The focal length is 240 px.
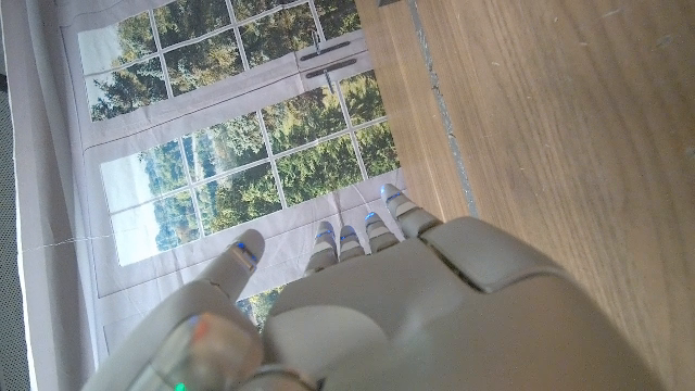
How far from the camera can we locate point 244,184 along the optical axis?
0.563 m

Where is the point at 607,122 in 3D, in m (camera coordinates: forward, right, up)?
(0.131, 0.143, 0.039)

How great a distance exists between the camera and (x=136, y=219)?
0.559 metres

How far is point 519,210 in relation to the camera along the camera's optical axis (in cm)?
21.5

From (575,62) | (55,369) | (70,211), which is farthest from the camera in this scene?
(70,211)

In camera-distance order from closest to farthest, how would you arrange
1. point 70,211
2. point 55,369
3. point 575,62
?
point 575,62, point 55,369, point 70,211

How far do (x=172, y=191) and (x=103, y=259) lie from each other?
0.201 meters

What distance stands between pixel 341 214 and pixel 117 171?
0.536 m

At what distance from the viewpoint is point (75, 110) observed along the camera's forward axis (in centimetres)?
59.4

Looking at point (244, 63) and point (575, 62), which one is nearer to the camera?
point (575, 62)

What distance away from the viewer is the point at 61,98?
1.963 feet

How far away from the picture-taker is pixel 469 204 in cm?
29.7

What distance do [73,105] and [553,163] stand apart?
3.052 feet

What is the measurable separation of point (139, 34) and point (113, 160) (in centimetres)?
30.2

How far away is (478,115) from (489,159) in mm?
41

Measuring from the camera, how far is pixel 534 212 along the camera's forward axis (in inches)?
7.81

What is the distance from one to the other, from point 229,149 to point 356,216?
332 millimetres

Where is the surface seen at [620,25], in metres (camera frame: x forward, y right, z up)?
(0.116, 0.132, 0.077)

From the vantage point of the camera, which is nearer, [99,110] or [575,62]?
[575,62]

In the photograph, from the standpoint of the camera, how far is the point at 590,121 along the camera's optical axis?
14.0 cm

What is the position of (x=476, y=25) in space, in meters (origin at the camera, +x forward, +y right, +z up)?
(0.210, 0.116, 0.139)

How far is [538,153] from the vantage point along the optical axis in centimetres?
18.1
